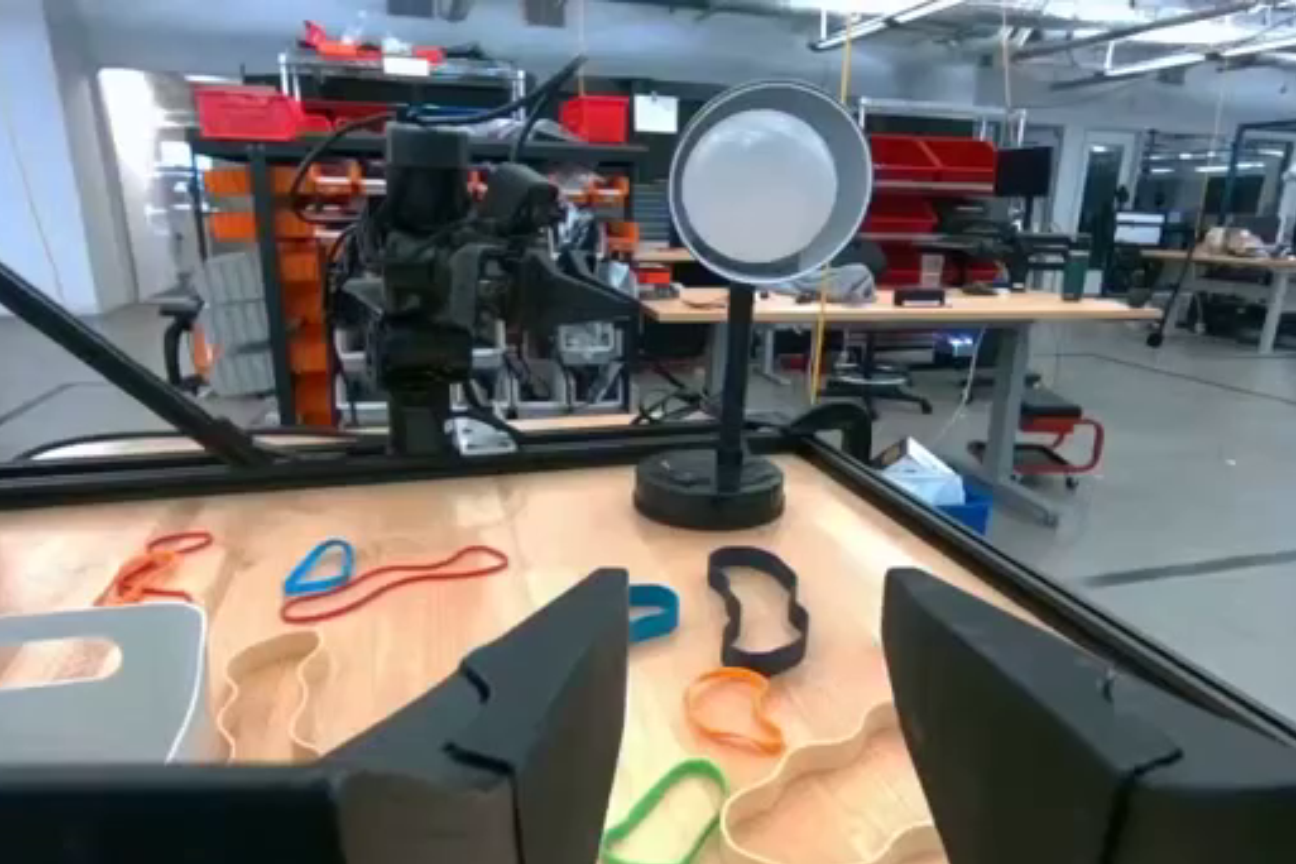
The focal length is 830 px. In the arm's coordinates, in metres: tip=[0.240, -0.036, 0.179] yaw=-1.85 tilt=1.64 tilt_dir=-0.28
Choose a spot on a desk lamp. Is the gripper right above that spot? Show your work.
Desk lamp: at (774, 155)
Where the gripper would land: below the image
Offset right in the image ≈ 0.049 m
Offset up in the image ≈ 0.421 m
Image right, in the arm's axes = (cos(yaw), sin(yaw)) = (cos(-1.85), sin(-1.85)) = (-0.276, -0.961)
Image up, in the arm's axes = (-sin(yaw), cos(yaw)) = (0.961, -0.276)
Move = offset right × image right + offset up × image up = 0.049 × (-0.276, -0.961) + 0.421 × (0.961, -0.276) = (0.391, -0.163) m
Target = tip + move = (0.240, -0.036) + (0.391, -0.163) = (0.631, -0.199) m
Distance to move = √(0.391² + (-0.163)²) = 0.424 m
Lined up (within 0.02 m)? 0.424 ≥ 0.02, so no
